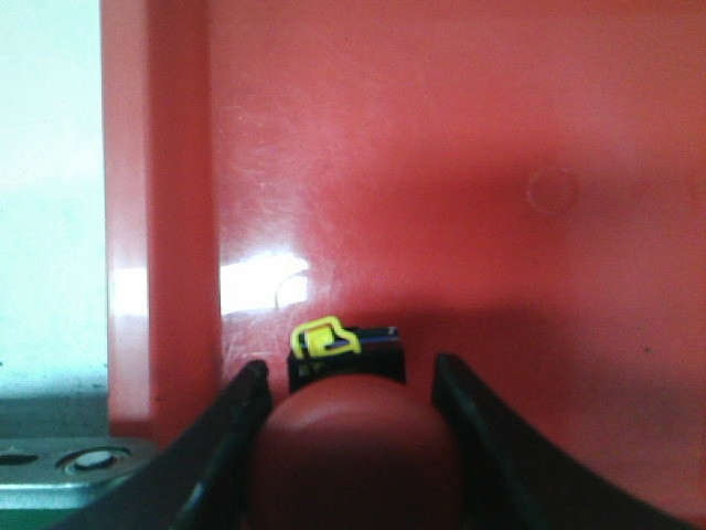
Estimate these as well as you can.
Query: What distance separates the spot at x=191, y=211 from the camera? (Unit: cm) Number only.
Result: 17.4
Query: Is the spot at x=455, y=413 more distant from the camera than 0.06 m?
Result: yes
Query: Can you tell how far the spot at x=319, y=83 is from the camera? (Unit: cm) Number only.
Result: 18.4
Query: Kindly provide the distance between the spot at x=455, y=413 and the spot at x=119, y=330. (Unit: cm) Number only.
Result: 10.3
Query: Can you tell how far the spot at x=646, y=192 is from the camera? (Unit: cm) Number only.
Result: 18.3
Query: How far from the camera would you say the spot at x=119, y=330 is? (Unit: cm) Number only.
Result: 15.6
